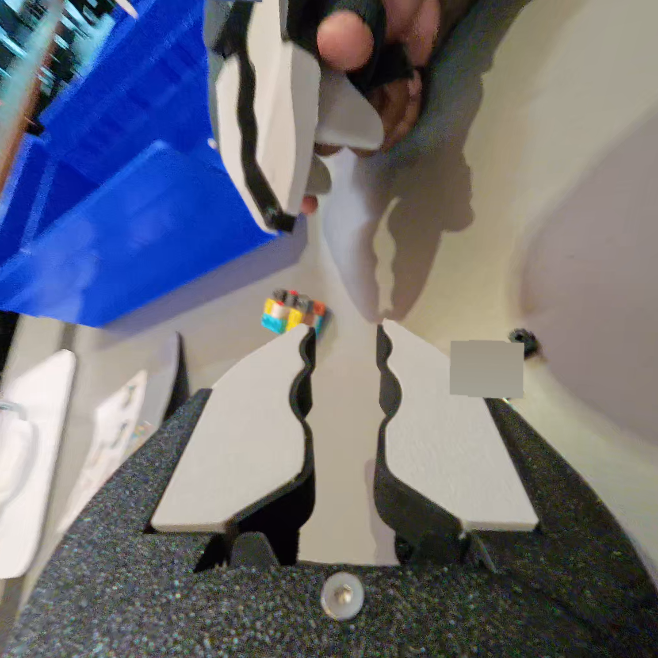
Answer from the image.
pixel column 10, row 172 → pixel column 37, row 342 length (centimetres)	177.1
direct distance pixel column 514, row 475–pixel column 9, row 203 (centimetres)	49.2
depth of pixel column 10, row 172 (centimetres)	174.5
